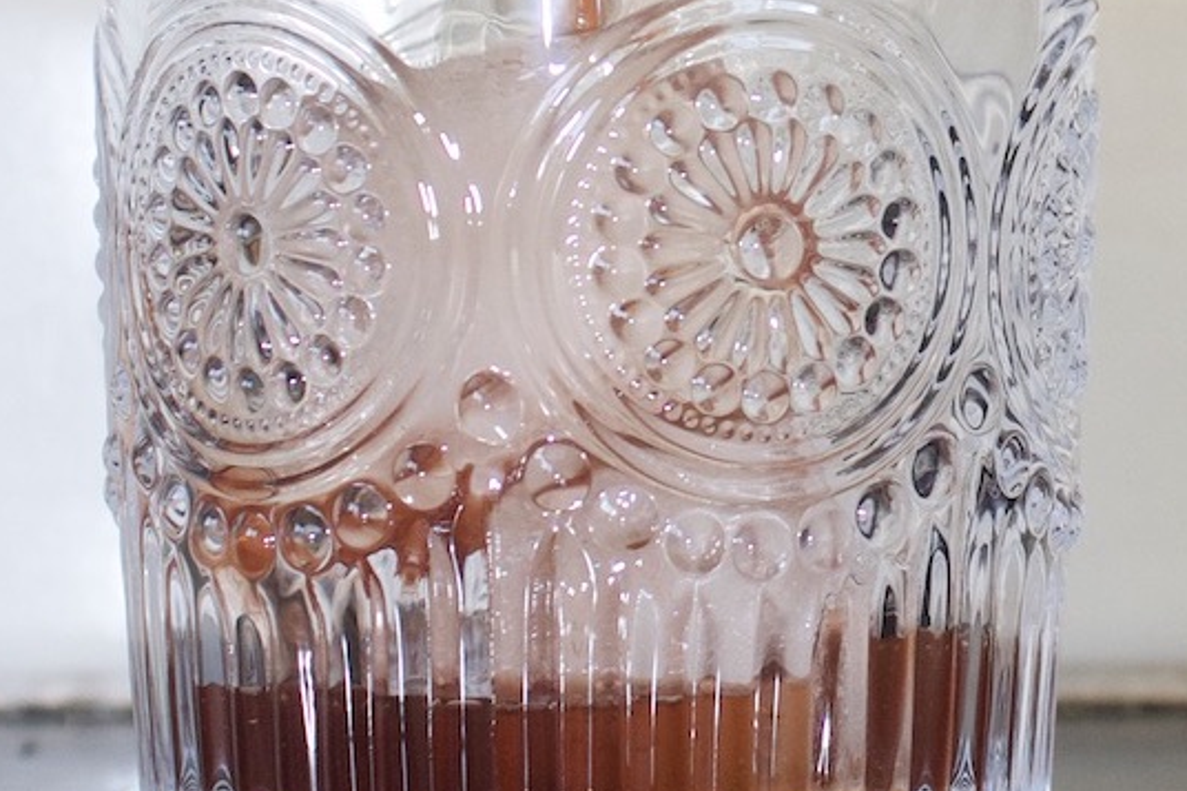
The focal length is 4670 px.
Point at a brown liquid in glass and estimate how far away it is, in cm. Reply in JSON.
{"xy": [614, 750], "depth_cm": 35.0}
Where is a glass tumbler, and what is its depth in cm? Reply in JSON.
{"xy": [601, 253], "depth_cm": 35.4}
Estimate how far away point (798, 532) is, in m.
0.36
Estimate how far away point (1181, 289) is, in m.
0.48
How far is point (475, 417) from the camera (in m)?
0.35
